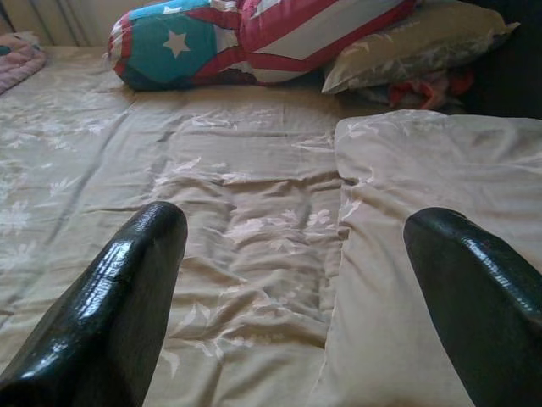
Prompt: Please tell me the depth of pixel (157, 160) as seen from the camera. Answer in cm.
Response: ~73.1 cm

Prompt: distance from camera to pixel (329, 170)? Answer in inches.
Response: ~27.6 in

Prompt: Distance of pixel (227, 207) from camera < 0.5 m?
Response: no

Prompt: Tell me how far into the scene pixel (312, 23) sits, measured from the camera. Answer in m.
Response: ~0.800 m

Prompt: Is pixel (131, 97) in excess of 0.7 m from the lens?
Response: yes

